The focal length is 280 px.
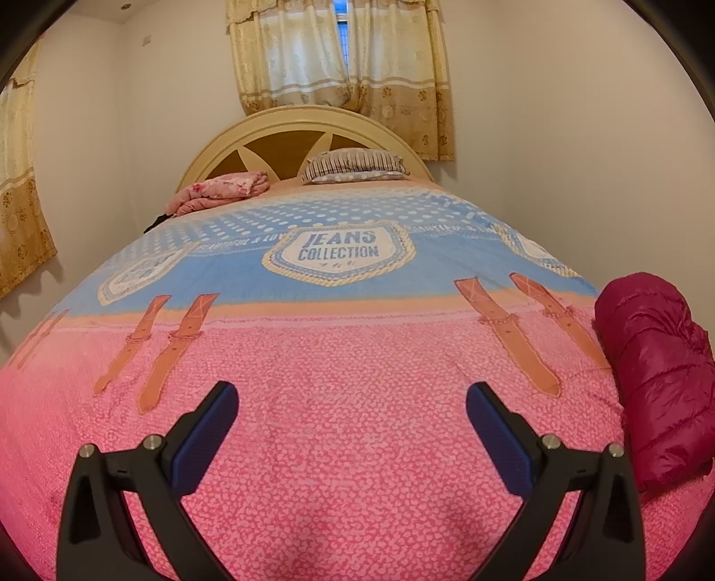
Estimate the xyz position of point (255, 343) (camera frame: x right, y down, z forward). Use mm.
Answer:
(-124, 52, 348)

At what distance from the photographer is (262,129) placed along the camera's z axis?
1488mm

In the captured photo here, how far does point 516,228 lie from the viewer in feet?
5.620

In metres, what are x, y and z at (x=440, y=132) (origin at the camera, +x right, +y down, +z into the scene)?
(0.637, -1.201, 1.562)

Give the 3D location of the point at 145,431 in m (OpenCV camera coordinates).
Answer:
(-0.232, 0.144, 0.223)

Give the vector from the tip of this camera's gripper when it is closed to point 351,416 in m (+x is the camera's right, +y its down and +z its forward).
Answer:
(0.003, 0.072, 0.116)

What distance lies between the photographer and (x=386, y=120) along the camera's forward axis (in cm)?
154.5

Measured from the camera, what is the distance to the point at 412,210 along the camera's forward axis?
856mm

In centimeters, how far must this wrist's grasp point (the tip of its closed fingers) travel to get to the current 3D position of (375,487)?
12.5

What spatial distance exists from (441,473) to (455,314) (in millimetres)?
238

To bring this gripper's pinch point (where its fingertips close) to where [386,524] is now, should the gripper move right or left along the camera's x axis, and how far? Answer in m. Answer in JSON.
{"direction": "right", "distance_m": 0.028}

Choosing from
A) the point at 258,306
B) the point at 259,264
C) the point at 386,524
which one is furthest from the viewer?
the point at 259,264

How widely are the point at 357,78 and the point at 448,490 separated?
2.016 meters

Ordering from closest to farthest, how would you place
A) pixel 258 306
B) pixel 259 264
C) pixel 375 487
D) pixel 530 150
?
1. pixel 375 487
2. pixel 258 306
3. pixel 259 264
4. pixel 530 150

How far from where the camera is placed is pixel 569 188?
1.075 meters

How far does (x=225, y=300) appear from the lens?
1.475ft

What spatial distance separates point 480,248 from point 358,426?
50.7cm

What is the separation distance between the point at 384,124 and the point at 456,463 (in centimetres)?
192.9

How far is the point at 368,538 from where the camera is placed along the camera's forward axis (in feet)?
0.478

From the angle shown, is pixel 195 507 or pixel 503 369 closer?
pixel 195 507

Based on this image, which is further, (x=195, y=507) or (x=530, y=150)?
(x=530, y=150)

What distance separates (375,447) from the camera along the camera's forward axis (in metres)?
0.217

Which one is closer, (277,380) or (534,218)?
(277,380)

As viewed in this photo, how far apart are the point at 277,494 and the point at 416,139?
1.990 metres

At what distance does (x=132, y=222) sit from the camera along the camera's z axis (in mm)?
1715

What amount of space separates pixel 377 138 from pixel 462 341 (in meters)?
1.694

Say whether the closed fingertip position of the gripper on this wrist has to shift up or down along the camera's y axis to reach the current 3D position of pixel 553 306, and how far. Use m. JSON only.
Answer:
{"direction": "up", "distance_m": 0.031}
